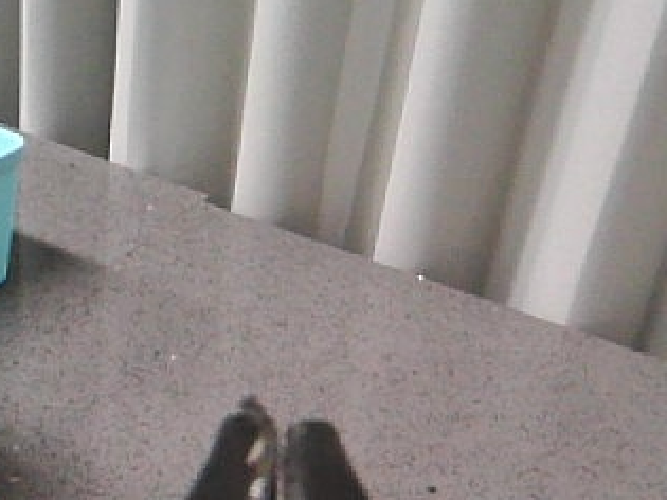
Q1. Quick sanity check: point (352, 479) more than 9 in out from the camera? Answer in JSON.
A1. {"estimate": false}

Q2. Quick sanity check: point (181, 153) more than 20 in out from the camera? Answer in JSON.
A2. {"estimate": true}

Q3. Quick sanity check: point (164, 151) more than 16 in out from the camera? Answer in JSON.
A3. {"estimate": true}

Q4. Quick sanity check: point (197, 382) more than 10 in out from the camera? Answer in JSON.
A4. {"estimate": true}

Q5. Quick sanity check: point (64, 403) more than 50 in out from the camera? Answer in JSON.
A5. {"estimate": false}

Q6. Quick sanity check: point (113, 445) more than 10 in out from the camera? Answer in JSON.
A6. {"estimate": true}

